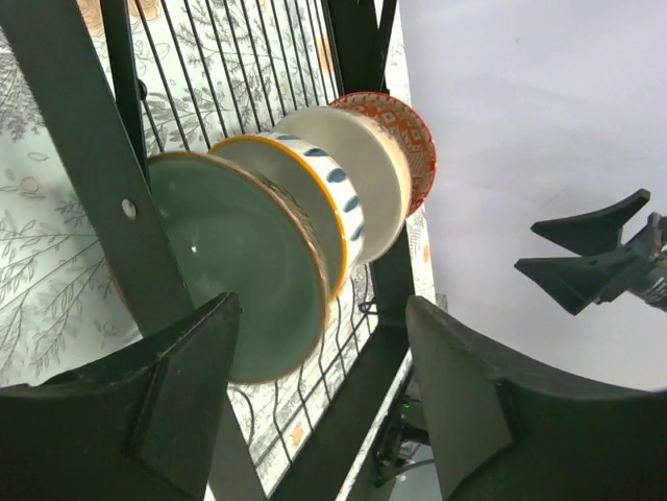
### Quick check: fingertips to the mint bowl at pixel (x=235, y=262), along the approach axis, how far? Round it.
3 centimetres.

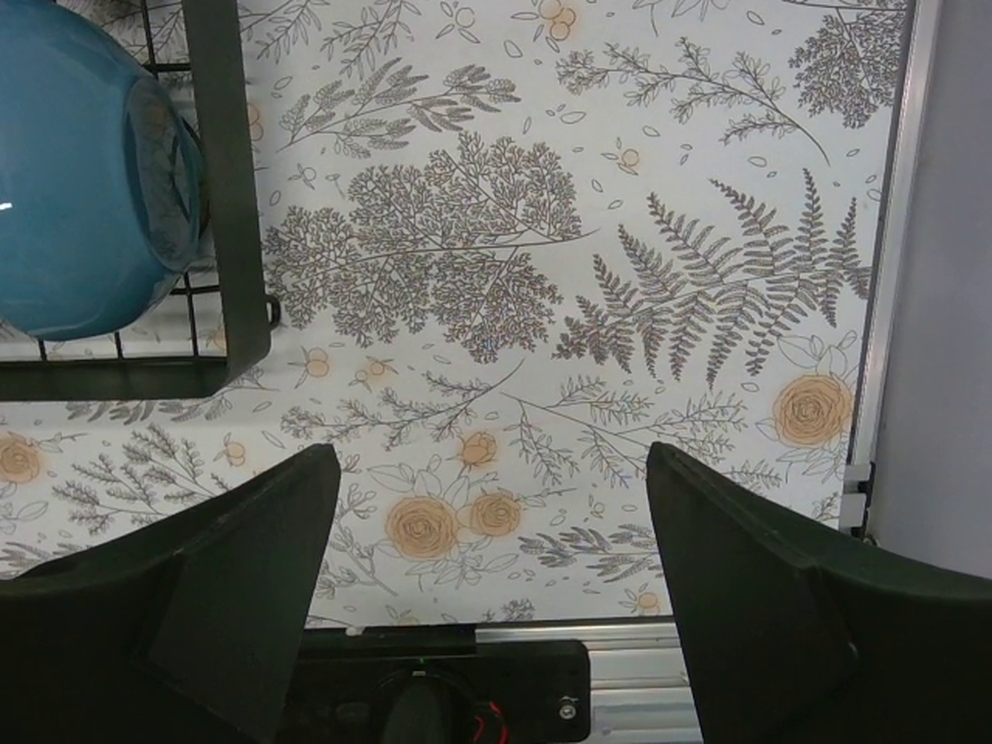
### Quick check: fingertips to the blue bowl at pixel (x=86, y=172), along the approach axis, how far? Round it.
9 centimetres.

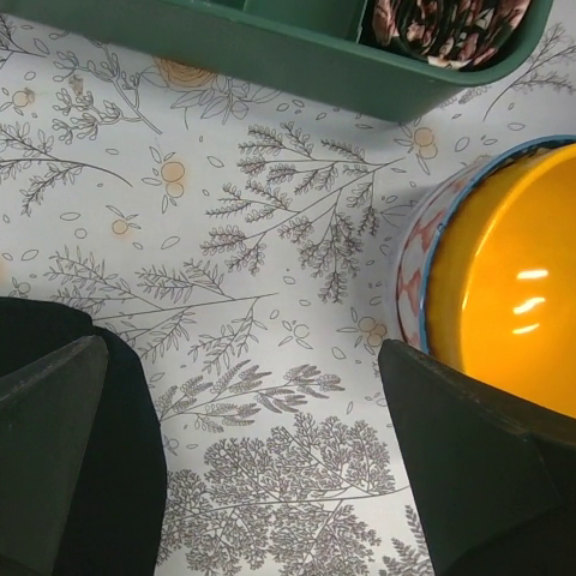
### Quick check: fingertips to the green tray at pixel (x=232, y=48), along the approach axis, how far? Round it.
13 centimetres.

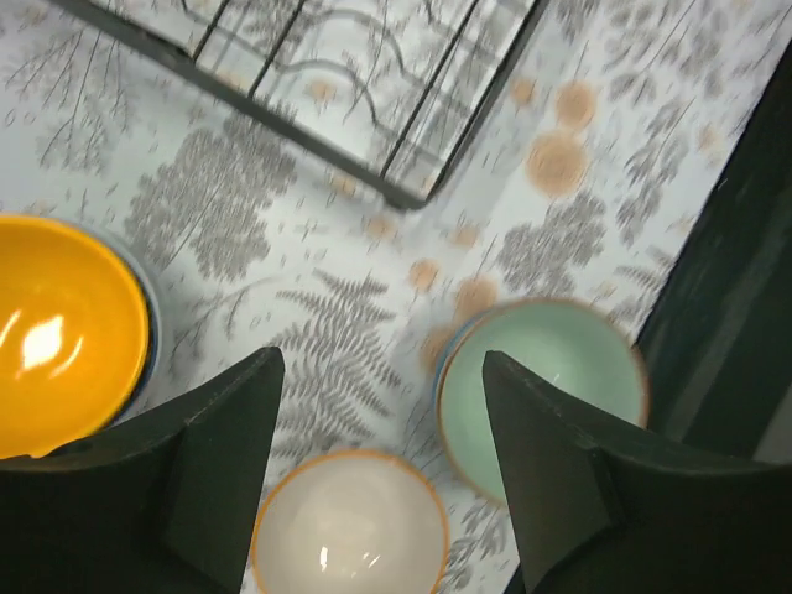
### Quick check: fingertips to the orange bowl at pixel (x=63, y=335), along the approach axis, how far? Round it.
6 centimetres.

